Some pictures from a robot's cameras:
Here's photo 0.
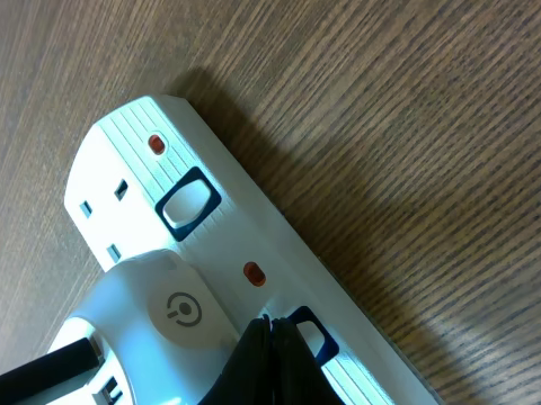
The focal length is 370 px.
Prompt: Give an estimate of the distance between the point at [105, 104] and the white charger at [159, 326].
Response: roughly 12.5 cm

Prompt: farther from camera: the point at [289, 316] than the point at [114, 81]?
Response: no

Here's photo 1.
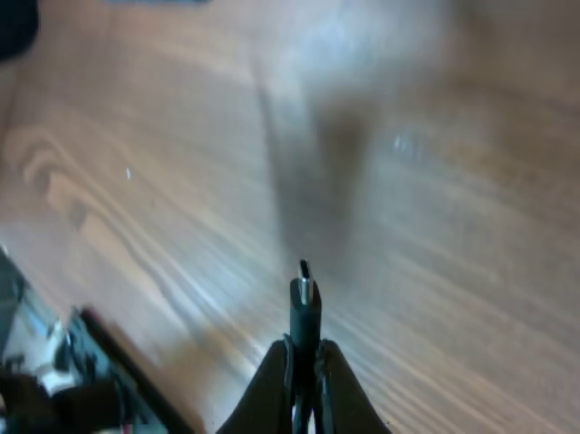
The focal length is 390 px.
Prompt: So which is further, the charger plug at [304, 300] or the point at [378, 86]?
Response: the point at [378, 86]

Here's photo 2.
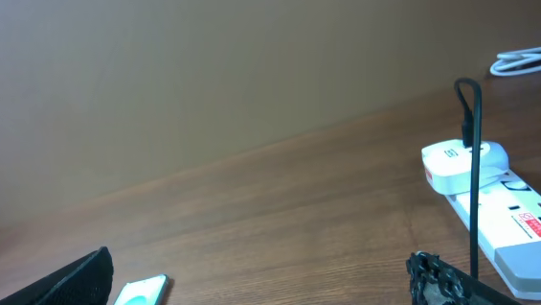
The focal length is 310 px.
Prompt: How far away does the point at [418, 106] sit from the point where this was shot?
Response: roughly 55.8 cm

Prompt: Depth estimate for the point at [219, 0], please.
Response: roughly 52.7 cm

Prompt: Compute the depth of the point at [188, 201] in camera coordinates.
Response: roughly 55.1 cm

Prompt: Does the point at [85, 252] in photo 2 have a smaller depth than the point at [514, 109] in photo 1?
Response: no

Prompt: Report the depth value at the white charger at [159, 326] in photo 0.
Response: roughly 8.5 cm

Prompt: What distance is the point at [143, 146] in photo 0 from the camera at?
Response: roughly 12.6 cm

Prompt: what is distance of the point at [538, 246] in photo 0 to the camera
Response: roughly 8.5 cm

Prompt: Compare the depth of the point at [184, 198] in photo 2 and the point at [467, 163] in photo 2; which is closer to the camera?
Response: the point at [467, 163] in photo 2

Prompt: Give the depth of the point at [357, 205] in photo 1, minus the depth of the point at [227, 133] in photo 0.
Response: 18.6 cm

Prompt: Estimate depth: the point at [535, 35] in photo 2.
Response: roughly 52.9 cm

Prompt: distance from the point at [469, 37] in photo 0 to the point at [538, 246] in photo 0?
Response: roughly 5.3 cm

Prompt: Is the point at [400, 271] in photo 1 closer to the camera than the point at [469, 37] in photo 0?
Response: no

